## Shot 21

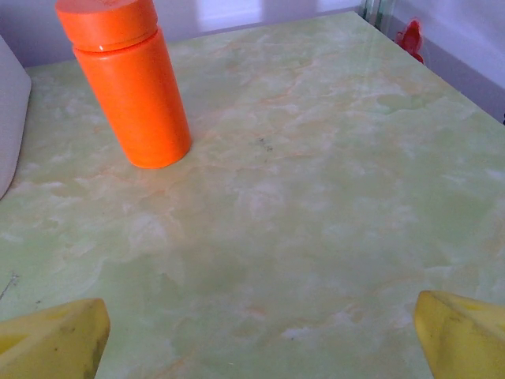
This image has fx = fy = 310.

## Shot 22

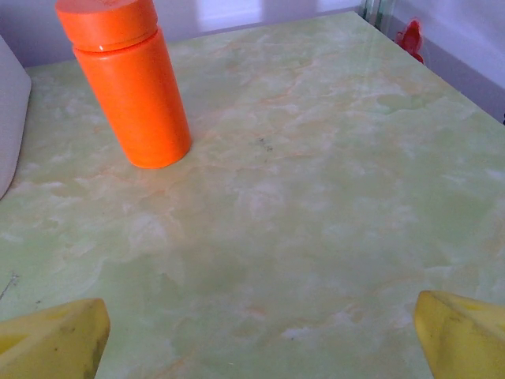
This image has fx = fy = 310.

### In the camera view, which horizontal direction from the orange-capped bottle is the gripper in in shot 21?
right

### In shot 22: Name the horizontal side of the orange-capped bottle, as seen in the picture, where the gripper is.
right

